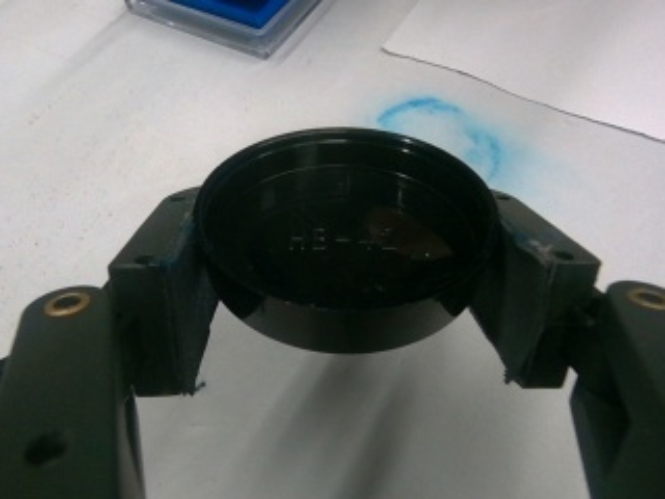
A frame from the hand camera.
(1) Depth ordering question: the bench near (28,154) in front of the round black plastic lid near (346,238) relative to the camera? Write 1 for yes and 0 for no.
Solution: 0
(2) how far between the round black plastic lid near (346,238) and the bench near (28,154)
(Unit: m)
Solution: About 0.155 meters.
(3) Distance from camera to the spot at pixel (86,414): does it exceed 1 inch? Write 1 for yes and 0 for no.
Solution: 1
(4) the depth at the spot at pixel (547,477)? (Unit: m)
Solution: Approximately 0.113 meters.
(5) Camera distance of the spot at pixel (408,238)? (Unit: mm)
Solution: 101 millimeters from the camera.
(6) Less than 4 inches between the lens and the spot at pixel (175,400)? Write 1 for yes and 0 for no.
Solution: 0
